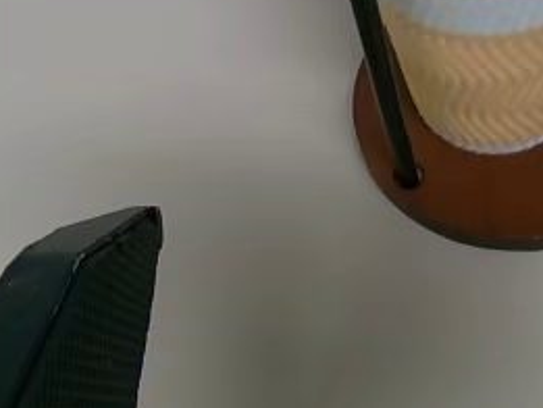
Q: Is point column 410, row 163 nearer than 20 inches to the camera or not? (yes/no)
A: yes
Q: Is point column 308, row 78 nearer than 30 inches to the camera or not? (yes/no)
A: yes
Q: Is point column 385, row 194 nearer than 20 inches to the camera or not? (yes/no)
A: yes
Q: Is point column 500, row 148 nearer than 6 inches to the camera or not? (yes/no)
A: no
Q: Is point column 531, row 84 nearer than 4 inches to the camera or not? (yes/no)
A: no
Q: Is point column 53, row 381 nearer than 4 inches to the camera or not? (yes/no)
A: yes
